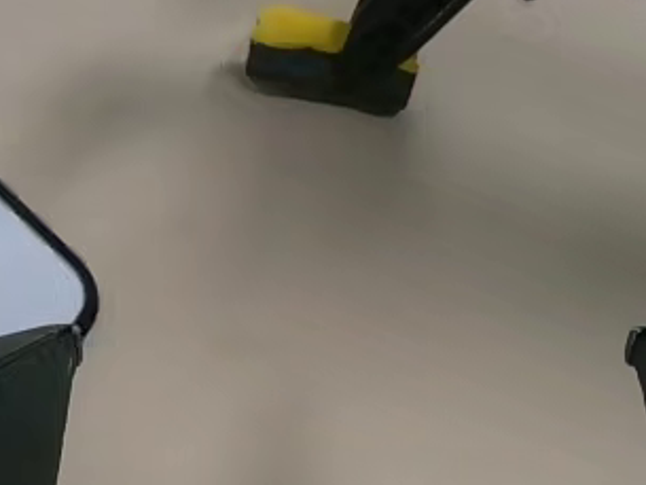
Between the spot at pixel (306, 439) and the spot at pixel (363, 162), the one that comes first in depth is the spot at pixel (306, 439).
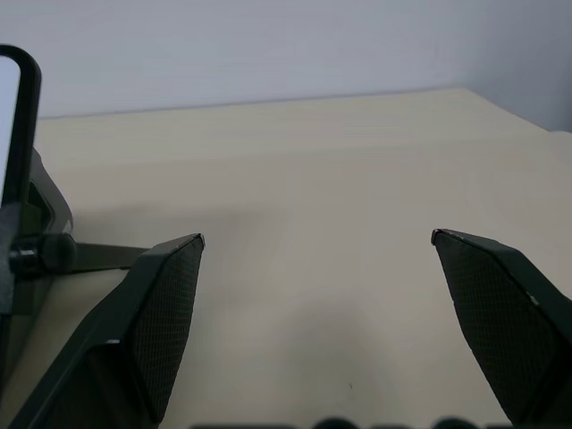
Between the spot at pixel (359, 332) and the spot at pixel (453, 259), the one that comes first in depth is the spot at pixel (453, 259).
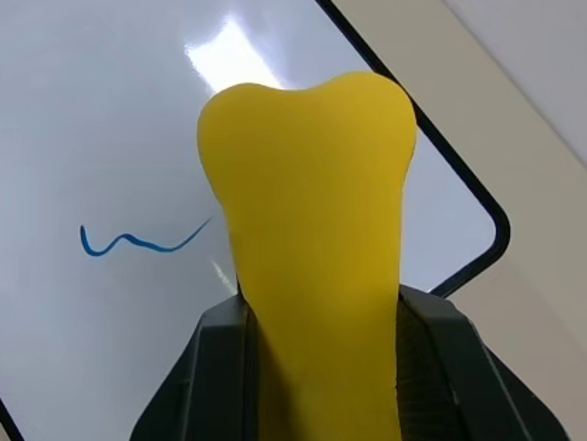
Between the spot at pixel (297, 115) and the spot at pixel (50, 49), the one that comes first in depth is the spot at pixel (297, 115).
